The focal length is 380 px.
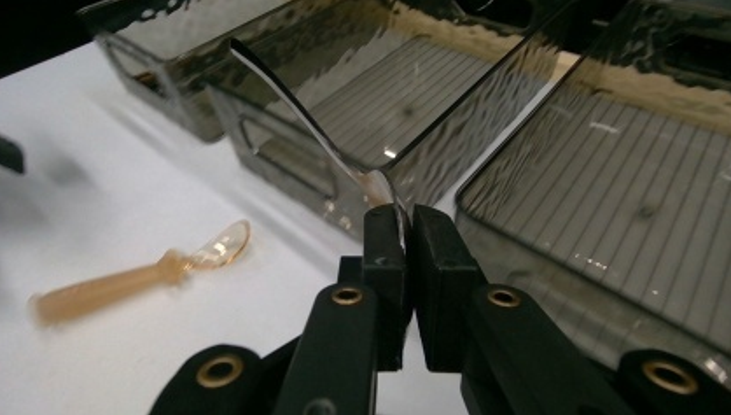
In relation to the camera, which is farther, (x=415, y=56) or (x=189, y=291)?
(x=415, y=56)

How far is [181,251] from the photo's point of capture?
0.250m

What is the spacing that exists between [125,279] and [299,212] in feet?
0.368

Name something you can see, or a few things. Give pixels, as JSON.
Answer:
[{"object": "thin metal spoon", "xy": [301, 112]}, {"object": "clear bowl", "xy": [331, 112]}]

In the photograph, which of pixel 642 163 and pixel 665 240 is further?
pixel 642 163

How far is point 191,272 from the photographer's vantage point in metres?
0.239

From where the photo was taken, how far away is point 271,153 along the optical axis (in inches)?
9.60

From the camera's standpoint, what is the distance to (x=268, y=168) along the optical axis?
0.851 feet

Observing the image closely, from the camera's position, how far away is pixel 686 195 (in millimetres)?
250

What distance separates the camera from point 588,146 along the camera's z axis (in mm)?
285

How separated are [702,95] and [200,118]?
386mm

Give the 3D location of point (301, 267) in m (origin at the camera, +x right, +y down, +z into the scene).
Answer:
(-0.039, 0.037, 0.235)

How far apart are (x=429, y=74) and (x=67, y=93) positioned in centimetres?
37.1

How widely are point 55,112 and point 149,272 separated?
259 millimetres

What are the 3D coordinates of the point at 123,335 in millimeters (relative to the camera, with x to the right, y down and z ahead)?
(-138, 73, 215)

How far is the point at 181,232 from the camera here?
0.852 feet

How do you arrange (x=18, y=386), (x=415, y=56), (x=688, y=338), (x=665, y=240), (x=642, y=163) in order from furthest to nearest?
(x=415, y=56) → (x=642, y=163) → (x=665, y=240) → (x=18, y=386) → (x=688, y=338)

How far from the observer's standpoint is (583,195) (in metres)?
0.255
